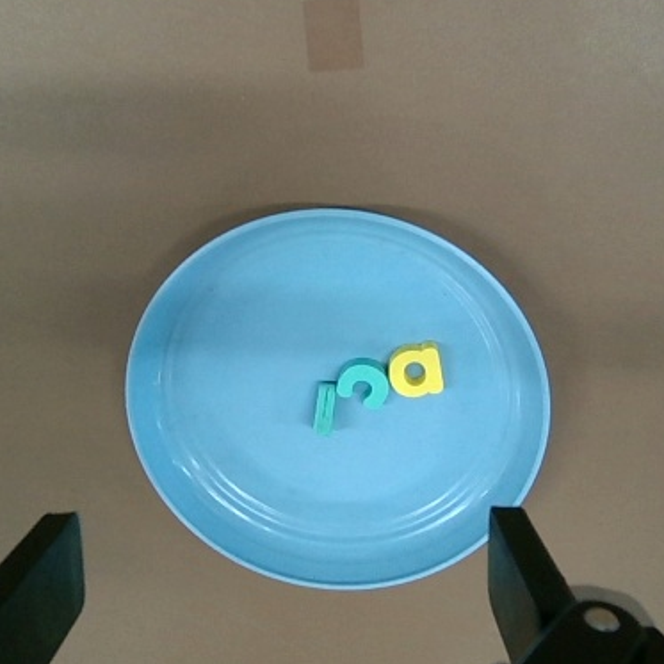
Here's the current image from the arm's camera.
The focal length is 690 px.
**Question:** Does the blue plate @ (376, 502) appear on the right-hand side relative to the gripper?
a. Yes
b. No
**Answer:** a

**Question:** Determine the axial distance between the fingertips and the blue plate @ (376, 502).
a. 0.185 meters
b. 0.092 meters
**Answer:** a

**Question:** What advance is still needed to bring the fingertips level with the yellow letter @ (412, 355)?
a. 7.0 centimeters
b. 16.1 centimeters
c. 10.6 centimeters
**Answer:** b

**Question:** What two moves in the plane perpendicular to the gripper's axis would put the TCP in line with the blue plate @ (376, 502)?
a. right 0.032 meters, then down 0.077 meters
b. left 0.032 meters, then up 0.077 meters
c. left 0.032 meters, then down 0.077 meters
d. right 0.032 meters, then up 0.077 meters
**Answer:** a

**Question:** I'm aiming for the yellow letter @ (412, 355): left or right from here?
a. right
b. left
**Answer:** a

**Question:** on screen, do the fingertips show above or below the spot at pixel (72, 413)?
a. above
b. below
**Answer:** b

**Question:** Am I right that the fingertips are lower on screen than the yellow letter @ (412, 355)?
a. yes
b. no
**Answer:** a

